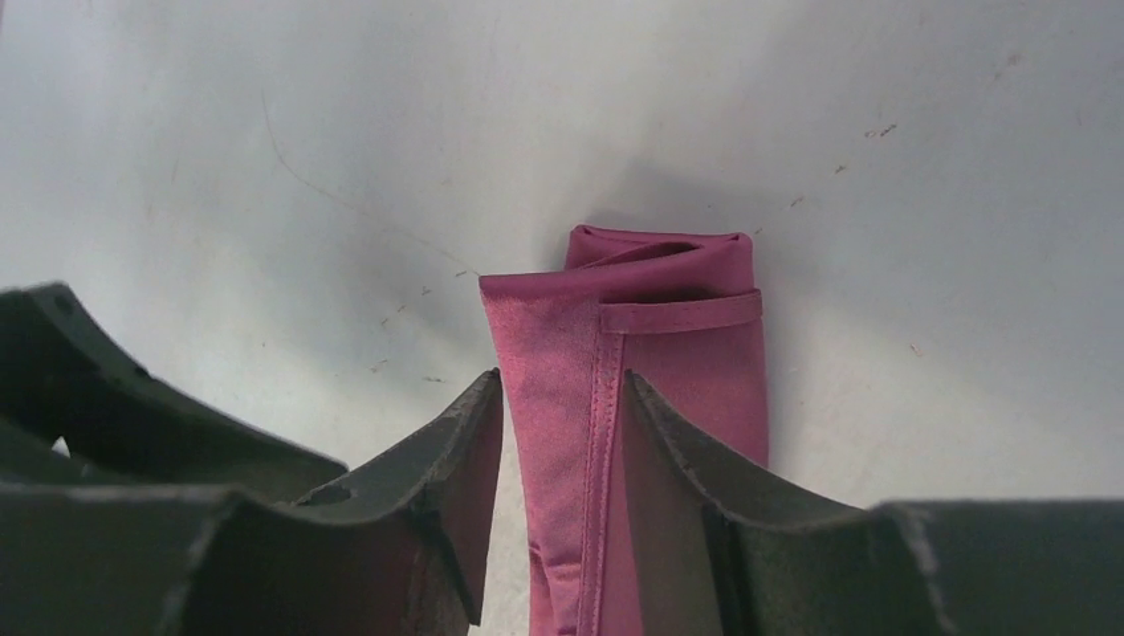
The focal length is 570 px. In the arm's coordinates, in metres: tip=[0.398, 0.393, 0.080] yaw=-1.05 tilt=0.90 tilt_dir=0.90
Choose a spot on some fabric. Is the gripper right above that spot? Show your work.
Fabric: pixel (650, 308)
Going straight down, the gripper lands at: (586, 372)
Gap right in the picture: about 0.018 m
Gap up in the picture: about 0.019 m
Picture right, in the arm's axes = (cos(yaw), sin(yaw)) = (cos(-1.05), sin(-1.05)) = (0.498, -0.867)
Picture up, in the arm's axes = (-sin(yaw), cos(yaw)) = (0.867, 0.498)
Move = gap right * picture right + gap up * picture up = 0.018 * (0.498, -0.867) + 0.019 * (0.867, 0.498) = (0.025, -0.006) m
Target = tip + move = (0.398, 0.393) + (0.025, -0.006) = (0.423, 0.387) m
Distance to move = sqrt(0.025^2 + (-0.006)^2) = 0.026 m
Lined up (within 0.02 m)? 0.026 >= 0.02, so no
